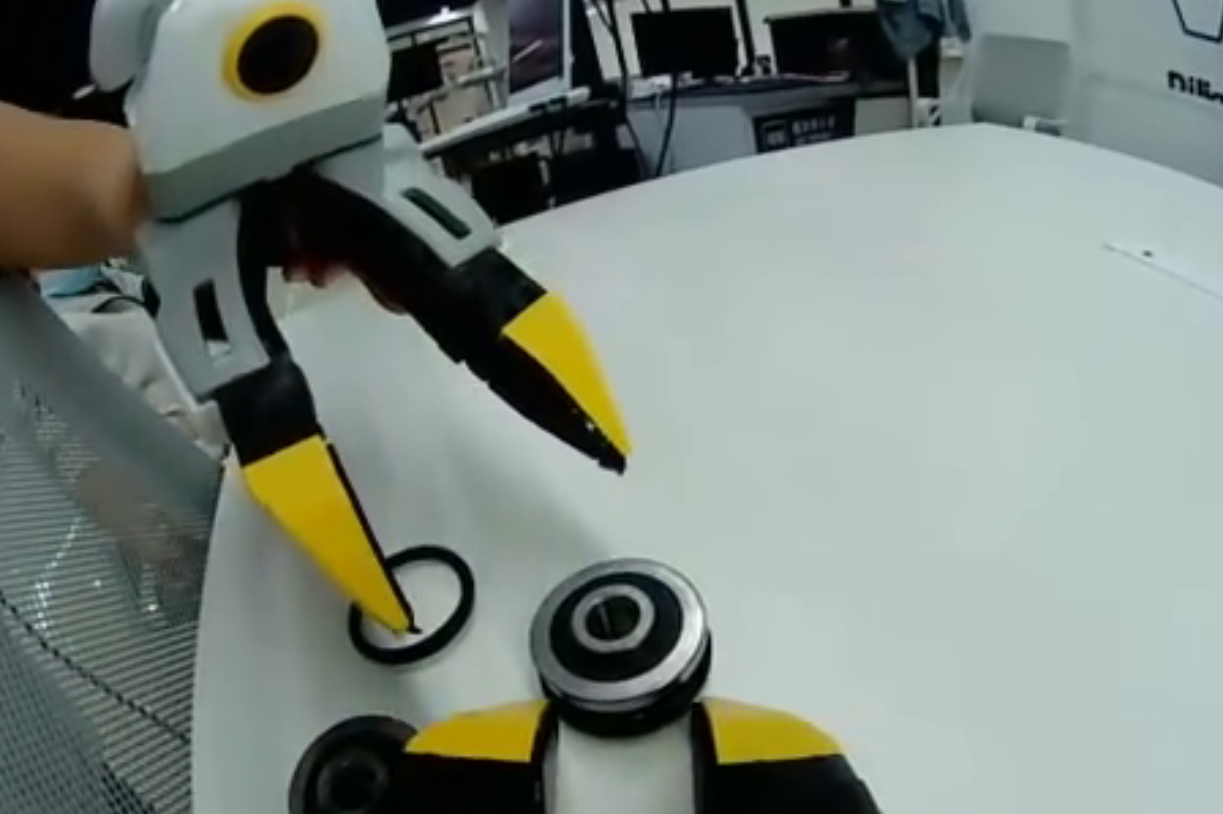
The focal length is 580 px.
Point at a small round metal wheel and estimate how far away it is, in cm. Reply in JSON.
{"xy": [619, 632], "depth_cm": 12.6}
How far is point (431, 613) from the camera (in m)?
0.166
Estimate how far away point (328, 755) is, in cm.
10.9
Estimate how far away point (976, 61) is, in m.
1.541
